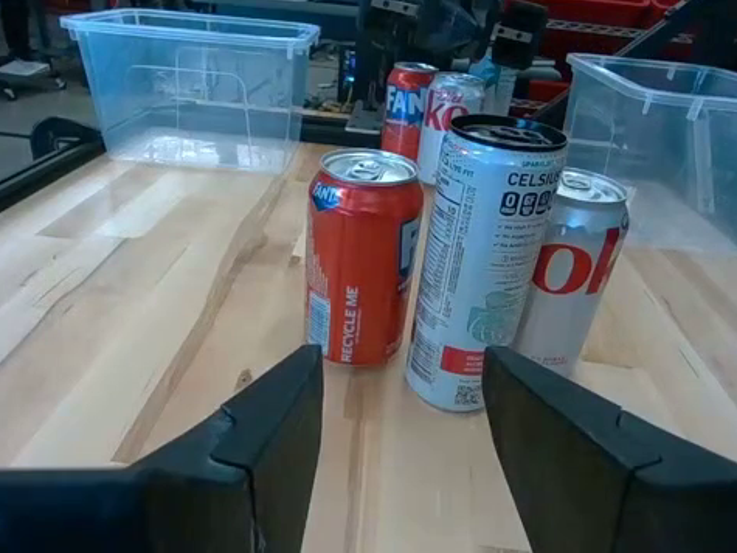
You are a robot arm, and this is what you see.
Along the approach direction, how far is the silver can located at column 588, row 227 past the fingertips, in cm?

About 15.8 centimetres along the axis.

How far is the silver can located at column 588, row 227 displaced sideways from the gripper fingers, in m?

Best guess: 0.108 metres right.

